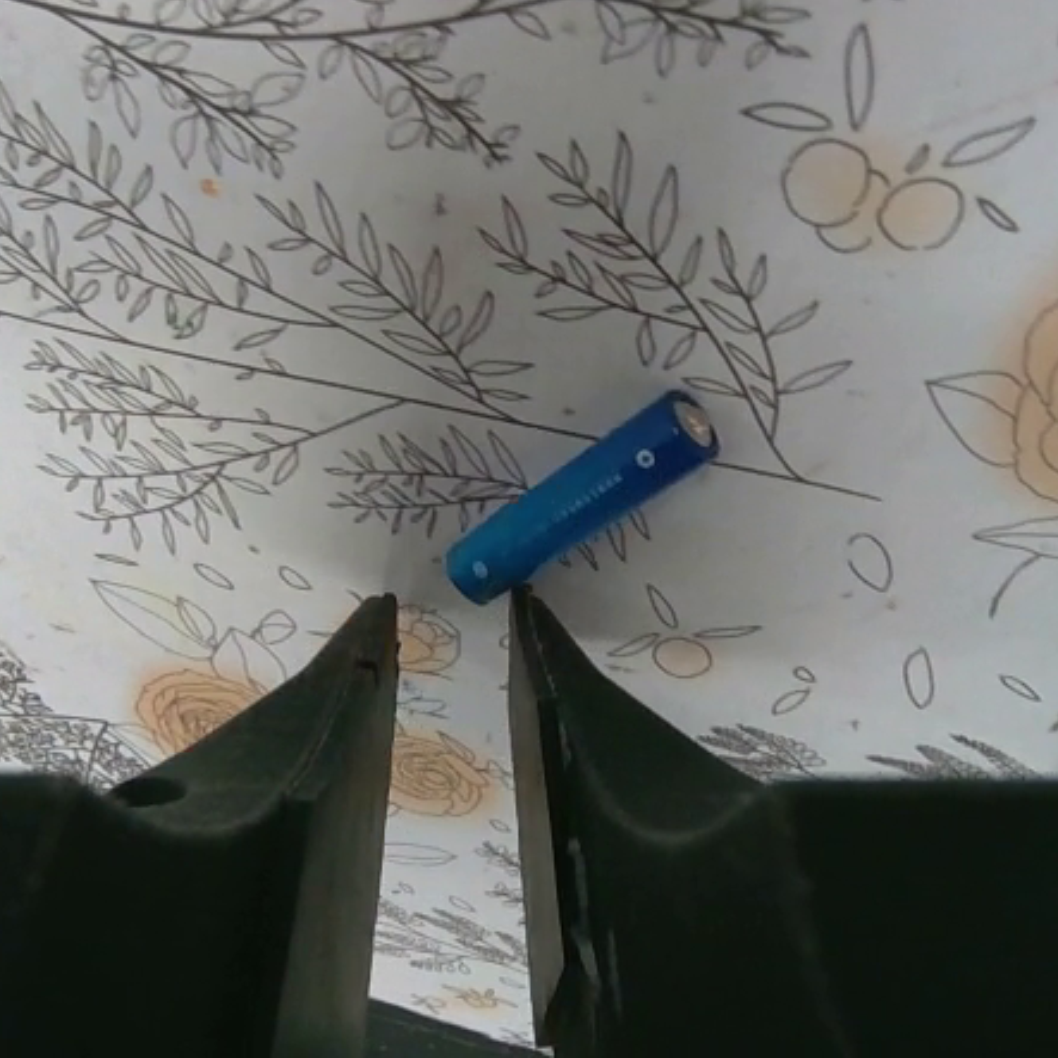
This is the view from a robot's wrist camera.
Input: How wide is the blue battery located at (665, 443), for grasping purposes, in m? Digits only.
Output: 0.010
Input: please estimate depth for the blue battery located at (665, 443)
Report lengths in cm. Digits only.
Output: 11.9
